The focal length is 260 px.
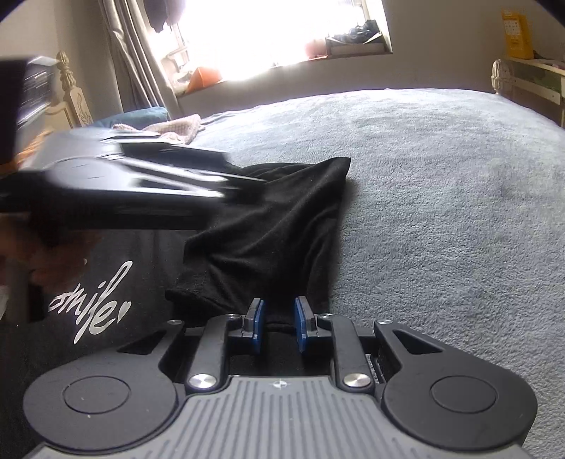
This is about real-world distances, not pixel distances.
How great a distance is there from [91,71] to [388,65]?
1.788 meters

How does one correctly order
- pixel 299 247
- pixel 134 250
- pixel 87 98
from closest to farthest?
pixel 299 247
pixel 134 250
pixel 87 98

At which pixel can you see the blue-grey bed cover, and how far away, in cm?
(441,177), 21.7 cm

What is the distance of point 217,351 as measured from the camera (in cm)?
7.2

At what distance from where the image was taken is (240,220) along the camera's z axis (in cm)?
20.4

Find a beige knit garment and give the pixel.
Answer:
(173, 127)

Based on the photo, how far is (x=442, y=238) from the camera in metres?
0.160

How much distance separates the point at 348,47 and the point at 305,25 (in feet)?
2.283

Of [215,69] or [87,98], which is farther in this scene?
[215,69]

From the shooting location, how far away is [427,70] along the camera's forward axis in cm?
100.1

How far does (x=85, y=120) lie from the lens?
3.573ft

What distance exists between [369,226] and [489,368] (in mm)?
146

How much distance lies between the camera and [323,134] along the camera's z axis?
38.8 centimetres

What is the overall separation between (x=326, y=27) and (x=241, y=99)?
97.3 cm

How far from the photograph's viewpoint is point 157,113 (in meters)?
0.866

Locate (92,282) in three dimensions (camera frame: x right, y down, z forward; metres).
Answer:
(-0.194, 0.041, 0.217)

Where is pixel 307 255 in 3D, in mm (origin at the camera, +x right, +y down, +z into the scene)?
(17, 8, 168)

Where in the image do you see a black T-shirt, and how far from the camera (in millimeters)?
(275, 230), 184 millimeters

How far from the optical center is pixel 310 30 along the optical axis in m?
1.532

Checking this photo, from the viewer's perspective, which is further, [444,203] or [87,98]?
[87,98]

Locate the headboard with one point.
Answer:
(71, 95)
